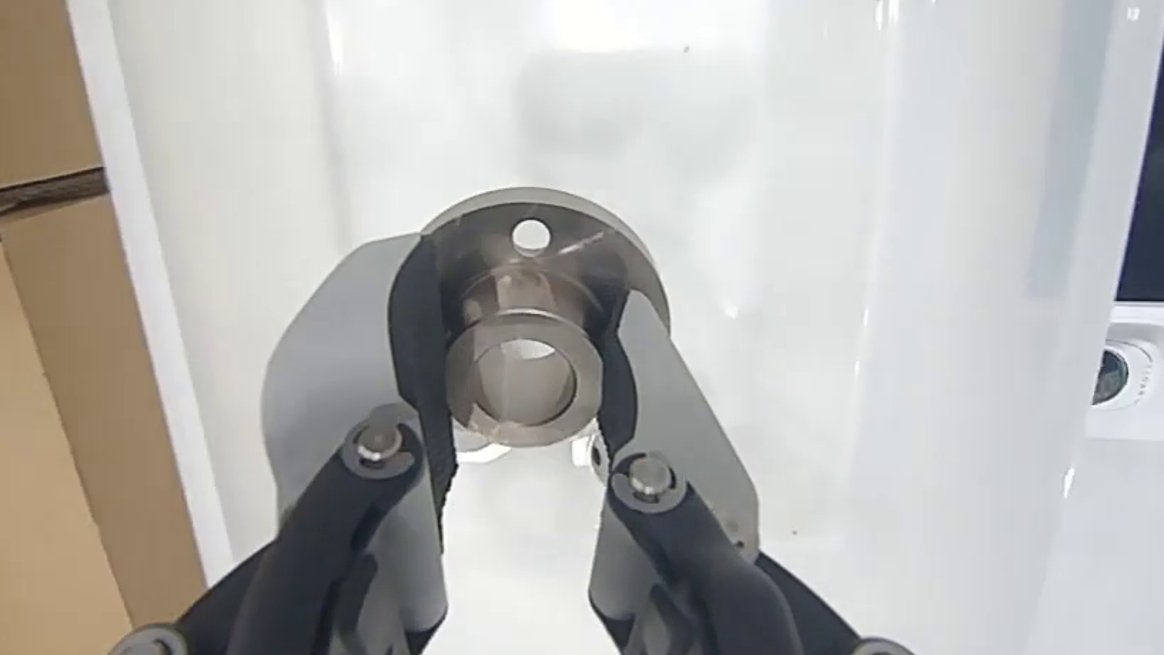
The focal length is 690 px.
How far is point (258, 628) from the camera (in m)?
0.07
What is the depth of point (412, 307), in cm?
11.9
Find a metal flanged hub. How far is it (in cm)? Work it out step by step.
Position in the image: (538, 270)
Endpoints: (535, 190), (569, 438)
Apparent size = √((569 - 535)² + (438 - 190)²) = 250 px
Physical size ≈ 4.8 cm
Distance from the camera = focal length × physical size / apparent size = 690 × 4.8 / 250 = 13.2 cm
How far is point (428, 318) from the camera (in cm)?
12.1
